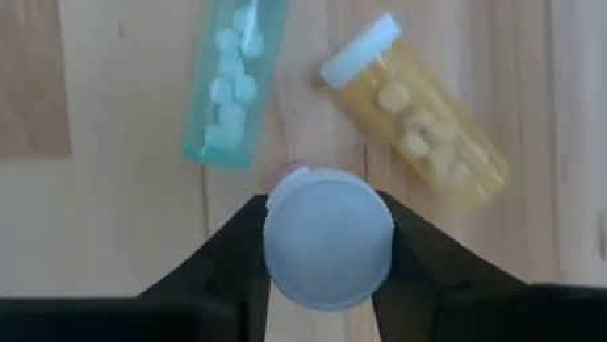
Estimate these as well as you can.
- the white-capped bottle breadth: 2.5 centimeters
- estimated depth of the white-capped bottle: 8.2 centimeters
